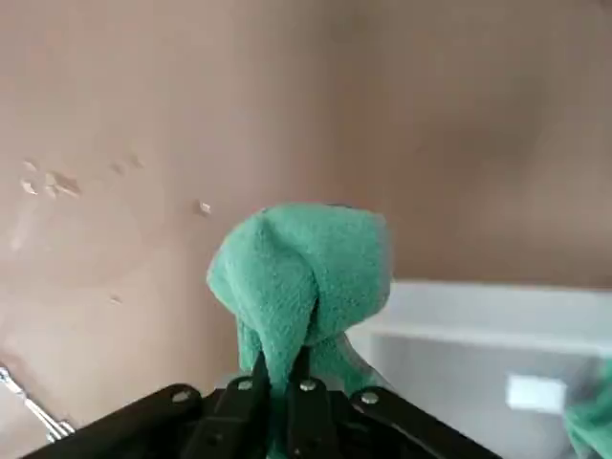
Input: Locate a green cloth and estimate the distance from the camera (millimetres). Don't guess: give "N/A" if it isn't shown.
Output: (301, 276), 128 millimeters
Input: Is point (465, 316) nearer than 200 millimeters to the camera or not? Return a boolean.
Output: False
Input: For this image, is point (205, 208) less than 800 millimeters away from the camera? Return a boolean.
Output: True
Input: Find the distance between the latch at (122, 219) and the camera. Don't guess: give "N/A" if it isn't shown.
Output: N/A
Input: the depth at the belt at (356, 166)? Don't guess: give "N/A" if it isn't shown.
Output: N/A
